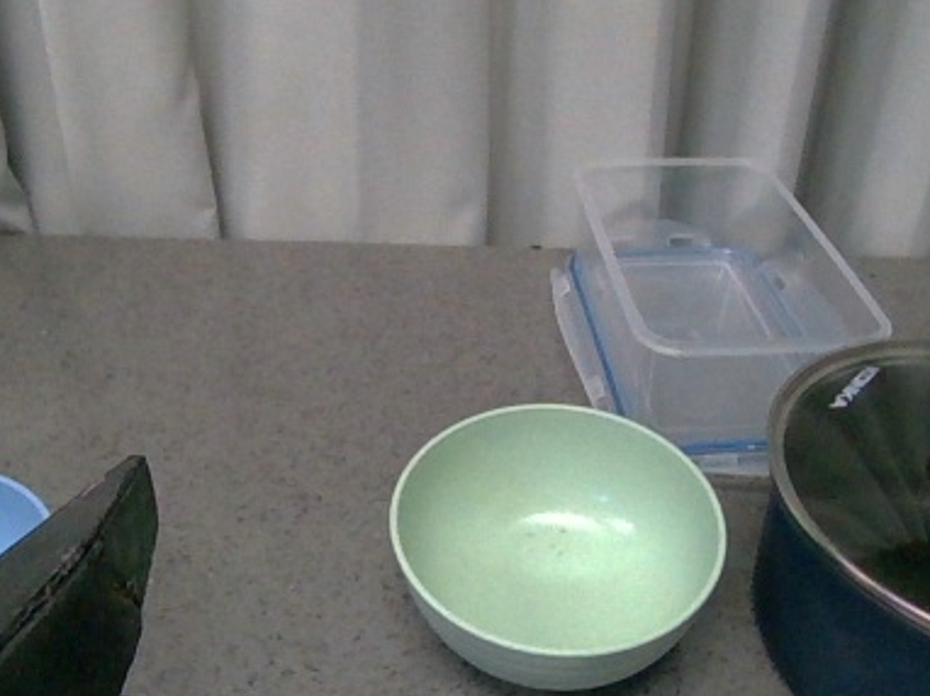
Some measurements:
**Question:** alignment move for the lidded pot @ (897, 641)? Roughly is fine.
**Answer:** To aim the arm at the lidded pot @ (897, 641), jog it 138 mm to the right and 200 mm down.

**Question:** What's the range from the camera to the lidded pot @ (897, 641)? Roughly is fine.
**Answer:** Measured from the camera, the lidded pot @ (897, 641) is 321 mm away.

